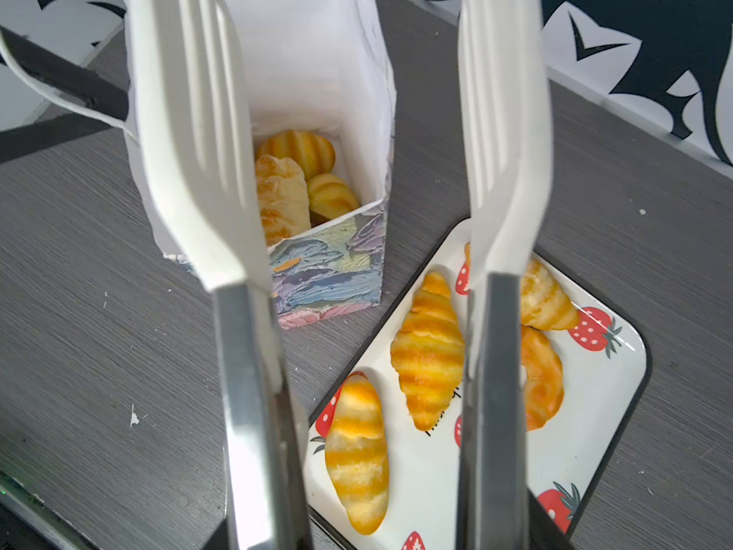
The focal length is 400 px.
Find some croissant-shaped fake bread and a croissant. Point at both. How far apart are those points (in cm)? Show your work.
Croissant-shaped fake bread: at (309, 149), depth ≈ 45.4 cm
Croissant: at (356, 459), depth ≈ 37.2 cm
Offset across the image ≈ 29.7 cm
Depth offset = 45.4 − 37.2 = 8.2 cm
Straight-line distance = √(offset across the image² + depth offset²) = √(29.7² + 8.2²) = 30.8 cm
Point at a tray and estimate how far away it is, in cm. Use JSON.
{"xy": [605, 361], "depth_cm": 44.7}
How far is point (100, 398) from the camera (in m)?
0.42
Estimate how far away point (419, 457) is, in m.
0.41
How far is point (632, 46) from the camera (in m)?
0.50
